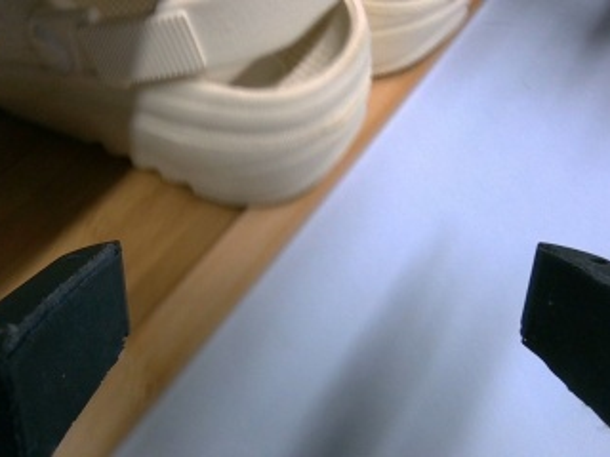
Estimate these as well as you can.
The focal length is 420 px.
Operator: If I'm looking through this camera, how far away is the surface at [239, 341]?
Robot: Along the camera's viewing axis, the surface at [239, 341] is 15.0 centimeters out.
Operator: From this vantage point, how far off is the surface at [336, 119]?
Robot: The surface at [336, 119] is at a depth of 14.6 centimeters.
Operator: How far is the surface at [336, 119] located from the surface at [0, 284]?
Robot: Going straight from the surface at [336, 119] to the surface at [0, 284] covers 14.3 centimeters.
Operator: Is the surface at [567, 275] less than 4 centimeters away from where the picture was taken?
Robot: No.
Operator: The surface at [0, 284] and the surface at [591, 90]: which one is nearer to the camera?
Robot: The surface at [0, 284] and the surface at [591, 90] differ in depth, and the closer of them is the surface at [0, 284].
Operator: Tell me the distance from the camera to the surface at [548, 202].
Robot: Looking through the camera, the surface at [548, 202] is about 17.6 centimeters away.
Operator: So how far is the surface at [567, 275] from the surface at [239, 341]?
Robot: The vector from the surface at [567, 275] to the surface at [239, 341] has a length of 10.7 centimeters.
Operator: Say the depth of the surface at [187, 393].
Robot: The estimated depth of the surface at [187, 393] from the camera is 14.2 centimeters.
